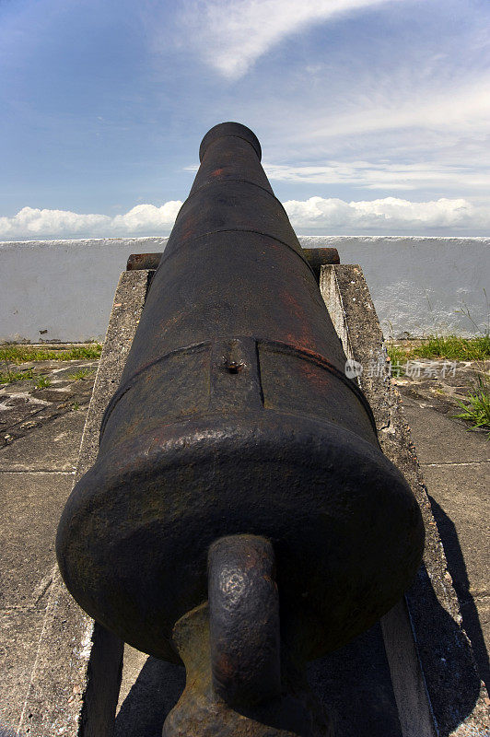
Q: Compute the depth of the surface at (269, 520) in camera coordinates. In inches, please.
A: 58.6 in
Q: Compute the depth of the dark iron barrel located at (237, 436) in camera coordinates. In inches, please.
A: 57.9 in
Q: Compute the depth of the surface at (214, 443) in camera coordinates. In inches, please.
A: 57.9 in
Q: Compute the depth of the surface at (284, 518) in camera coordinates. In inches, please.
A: 58.6 in
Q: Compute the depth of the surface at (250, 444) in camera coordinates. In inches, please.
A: 57.8 in
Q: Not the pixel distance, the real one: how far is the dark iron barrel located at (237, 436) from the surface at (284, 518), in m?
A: 0.183 m
